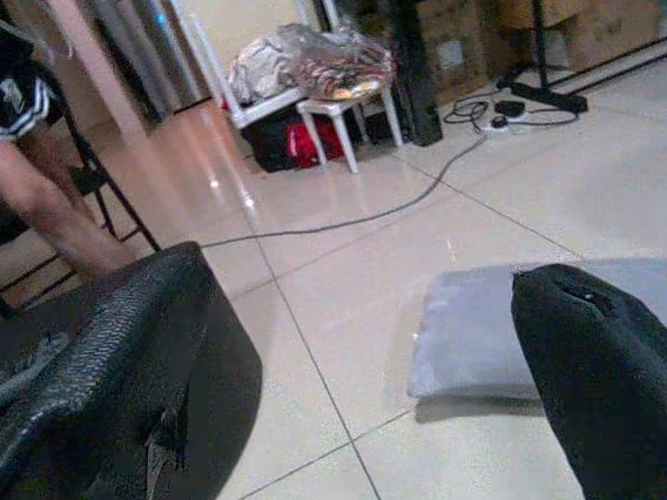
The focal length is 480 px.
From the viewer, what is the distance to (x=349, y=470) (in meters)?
0.769

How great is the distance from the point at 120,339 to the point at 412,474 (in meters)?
0.755

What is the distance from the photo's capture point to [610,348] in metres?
0.072

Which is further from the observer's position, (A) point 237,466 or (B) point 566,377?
(A) point 237,466

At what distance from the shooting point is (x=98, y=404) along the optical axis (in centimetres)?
6.0

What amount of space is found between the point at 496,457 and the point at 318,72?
1.250 meters

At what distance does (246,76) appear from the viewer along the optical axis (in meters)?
1.841

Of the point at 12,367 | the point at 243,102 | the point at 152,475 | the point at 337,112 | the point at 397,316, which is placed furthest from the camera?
the point at 243,102

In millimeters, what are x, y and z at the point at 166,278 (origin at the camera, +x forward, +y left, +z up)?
(78, 27, -5)

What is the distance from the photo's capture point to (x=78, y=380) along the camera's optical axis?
6.0 centimetres

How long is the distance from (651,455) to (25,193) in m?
1.108

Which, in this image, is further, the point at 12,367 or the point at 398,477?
the point at 398,477

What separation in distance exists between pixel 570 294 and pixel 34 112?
46.45 inches

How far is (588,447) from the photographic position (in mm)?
80

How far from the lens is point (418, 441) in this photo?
2.530 feet

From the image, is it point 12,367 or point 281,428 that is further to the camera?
point 281,428

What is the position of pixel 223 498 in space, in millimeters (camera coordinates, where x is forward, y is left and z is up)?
(794, 182, -412)

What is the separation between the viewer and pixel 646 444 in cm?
6.7

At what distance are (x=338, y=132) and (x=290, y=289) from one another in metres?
0.637

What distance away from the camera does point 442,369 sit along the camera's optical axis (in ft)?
2.445

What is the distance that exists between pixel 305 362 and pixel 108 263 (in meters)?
0.505

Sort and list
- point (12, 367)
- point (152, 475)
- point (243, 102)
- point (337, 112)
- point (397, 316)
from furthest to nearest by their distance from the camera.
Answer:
point (243, 102), point (337, 112), point (397, 316), point (12, 367), point (152, 475)

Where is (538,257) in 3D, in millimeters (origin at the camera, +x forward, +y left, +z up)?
(1027, -438, -15)
